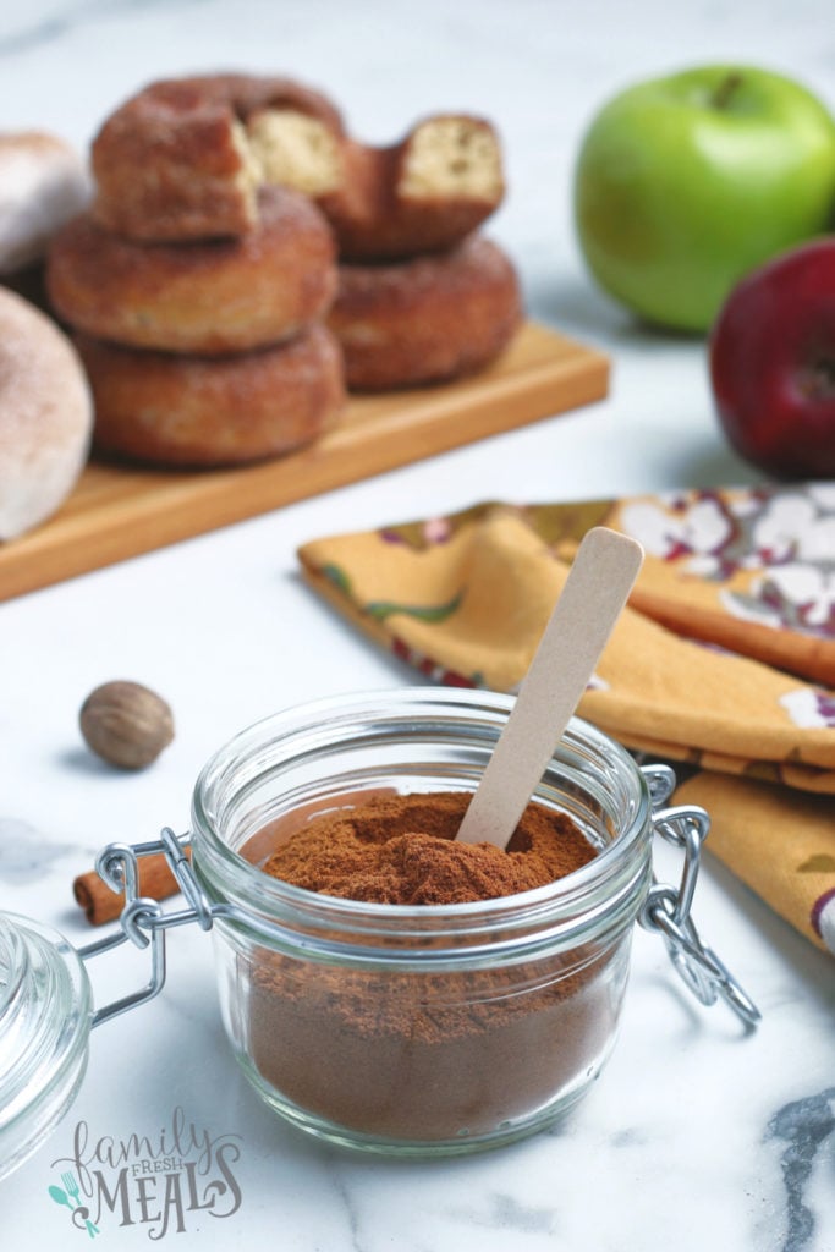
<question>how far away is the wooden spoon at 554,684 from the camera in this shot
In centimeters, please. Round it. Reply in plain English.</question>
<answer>Along the camera's viewing axis, the wooden spoon at 554,684 is 49 centimeters out.</answer>
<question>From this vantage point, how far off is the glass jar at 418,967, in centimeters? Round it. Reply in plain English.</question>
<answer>The glass jar at 418,967 is at a depth of 46 centimeters.</answer>
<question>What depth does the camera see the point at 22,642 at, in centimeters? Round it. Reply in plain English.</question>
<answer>The point at 22,642 appears at a camera distance of 69 centimeters.</answer>
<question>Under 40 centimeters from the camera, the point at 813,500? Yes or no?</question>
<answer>No</answer>
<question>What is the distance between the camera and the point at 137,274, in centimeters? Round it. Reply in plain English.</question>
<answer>The camera sees the point at 137,274 at a depth of 74 centimeters.</answer>
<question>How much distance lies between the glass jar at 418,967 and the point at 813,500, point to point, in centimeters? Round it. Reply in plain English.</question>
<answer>In the real scene, the glass jar at 418,967 and the point at 813,500 are separated by 31 centimeters, point to point.</answer>
